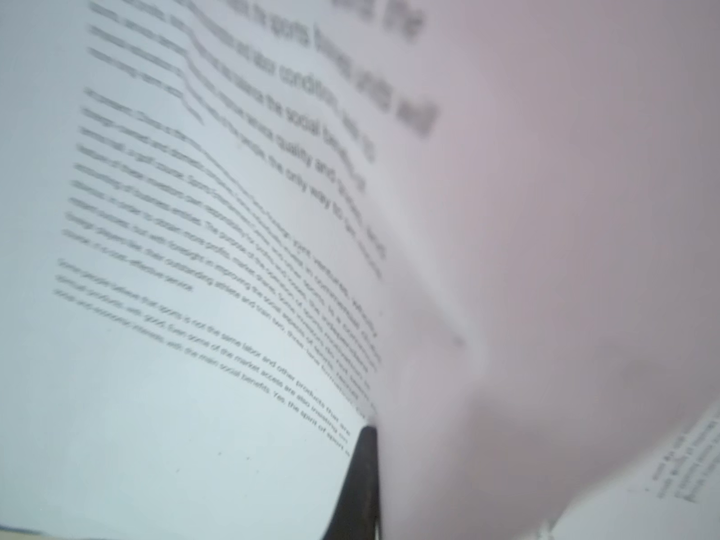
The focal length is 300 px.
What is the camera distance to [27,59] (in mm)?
107

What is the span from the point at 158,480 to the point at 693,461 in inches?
9.44

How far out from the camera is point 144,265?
0.120 meters

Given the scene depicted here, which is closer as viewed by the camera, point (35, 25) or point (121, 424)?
point (35, 25)

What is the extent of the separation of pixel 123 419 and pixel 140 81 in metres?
0.127

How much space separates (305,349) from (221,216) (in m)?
0.058

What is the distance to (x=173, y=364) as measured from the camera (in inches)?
5.08

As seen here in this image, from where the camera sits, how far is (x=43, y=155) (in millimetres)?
114

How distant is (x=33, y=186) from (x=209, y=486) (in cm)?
13.4

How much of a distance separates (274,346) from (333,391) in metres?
0.031

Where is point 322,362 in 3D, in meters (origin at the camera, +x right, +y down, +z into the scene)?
(-0.015, 0.036, 0.127)

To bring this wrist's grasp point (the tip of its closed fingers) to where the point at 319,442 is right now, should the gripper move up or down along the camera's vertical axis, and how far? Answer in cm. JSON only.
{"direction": "down", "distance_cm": 2.0}

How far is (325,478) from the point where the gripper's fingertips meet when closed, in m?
0.061

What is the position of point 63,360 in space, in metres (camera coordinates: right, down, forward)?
(-0.123, 0.035, 0.132)

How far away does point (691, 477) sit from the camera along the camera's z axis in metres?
0.126

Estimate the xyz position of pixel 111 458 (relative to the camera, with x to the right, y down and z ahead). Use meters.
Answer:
(-0.112, 0.080, 0.142)

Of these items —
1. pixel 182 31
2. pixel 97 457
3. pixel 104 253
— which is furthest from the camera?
pixel 97 457

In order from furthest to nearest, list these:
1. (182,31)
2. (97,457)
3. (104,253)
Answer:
(97,457) > (104,253) > (182,31)

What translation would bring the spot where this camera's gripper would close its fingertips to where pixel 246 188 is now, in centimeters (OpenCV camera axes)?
(-4.4, -7.8, 1.5)

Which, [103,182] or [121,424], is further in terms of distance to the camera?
[121,424]

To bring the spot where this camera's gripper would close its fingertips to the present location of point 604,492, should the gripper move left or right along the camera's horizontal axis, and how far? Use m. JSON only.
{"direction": "right", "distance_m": 0.109}

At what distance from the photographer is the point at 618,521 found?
13.4 cm

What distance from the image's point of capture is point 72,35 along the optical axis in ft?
0.339

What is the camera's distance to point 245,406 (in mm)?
132

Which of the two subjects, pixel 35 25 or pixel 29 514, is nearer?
pixel 35 25

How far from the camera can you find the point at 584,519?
13.6 cm

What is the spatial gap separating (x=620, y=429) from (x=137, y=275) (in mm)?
210
